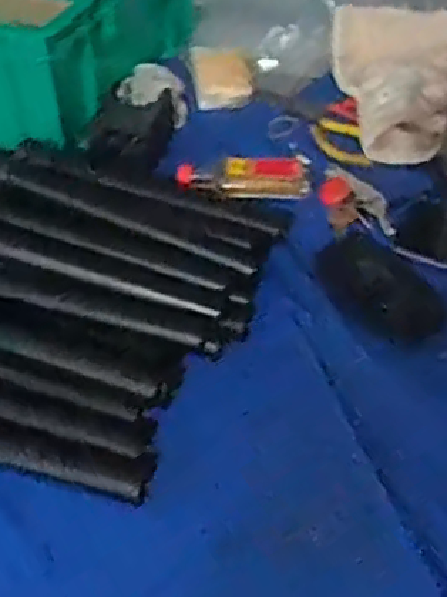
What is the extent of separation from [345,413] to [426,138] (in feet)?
1.04

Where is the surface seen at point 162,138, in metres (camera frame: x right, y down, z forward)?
(-0.059, -0.157, 0.799)

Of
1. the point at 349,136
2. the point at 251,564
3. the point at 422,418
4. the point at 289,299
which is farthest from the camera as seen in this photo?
the point at 349,136

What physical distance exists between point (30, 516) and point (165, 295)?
18.1 centimetres

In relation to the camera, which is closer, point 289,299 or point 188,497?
point 188,497

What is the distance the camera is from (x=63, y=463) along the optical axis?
1.823 feet

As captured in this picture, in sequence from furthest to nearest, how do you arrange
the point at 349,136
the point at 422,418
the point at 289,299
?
the point at 349,136, the point at 289,299, the point at 422,418

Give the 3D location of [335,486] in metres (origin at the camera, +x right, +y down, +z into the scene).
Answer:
(0.073, 0.123, 0.545)

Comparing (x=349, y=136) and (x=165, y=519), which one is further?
(x=349, y=136)

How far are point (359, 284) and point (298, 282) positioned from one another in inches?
1.96

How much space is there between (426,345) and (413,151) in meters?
0.23

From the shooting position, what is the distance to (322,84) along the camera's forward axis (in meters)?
0.91

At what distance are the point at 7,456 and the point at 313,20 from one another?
592 millimetres

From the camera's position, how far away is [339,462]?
1.824ft

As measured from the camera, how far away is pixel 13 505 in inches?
21.44

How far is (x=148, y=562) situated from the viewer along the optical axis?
1.682 feet

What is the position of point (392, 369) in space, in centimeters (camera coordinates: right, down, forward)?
(12.5, 5.2, 61.1)

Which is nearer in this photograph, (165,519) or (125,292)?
(165,519)

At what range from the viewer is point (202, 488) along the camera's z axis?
1.800ft

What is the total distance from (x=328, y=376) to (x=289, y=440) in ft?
0.21

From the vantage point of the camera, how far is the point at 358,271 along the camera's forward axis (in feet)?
2.21

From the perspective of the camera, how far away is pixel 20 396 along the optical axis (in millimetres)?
591

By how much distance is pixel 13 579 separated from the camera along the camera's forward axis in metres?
0.52
